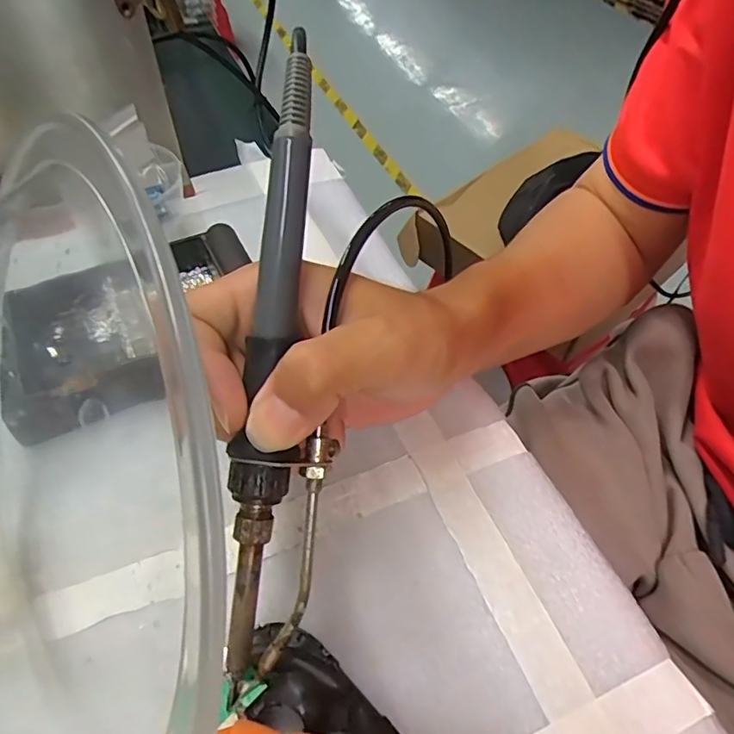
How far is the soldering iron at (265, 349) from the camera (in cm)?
18.6
